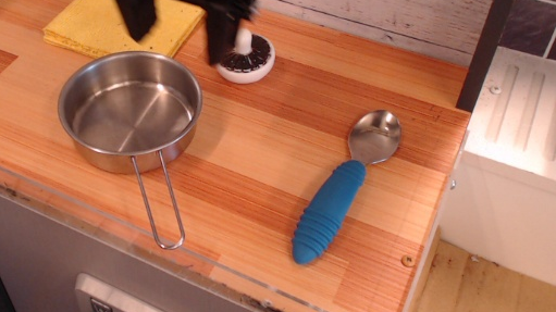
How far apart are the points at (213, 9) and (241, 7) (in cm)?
1.6
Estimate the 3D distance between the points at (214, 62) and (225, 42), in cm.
2.0
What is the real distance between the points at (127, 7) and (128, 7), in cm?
0.1
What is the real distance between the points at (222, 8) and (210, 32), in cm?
2.2
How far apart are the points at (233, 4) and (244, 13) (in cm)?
0.8
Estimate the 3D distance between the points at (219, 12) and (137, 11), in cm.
6.8
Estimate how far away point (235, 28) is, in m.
0.416
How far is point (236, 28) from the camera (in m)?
0.415
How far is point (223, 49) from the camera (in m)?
0.402
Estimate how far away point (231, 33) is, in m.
0.419
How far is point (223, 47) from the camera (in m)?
0.400
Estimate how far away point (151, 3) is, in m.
0.437
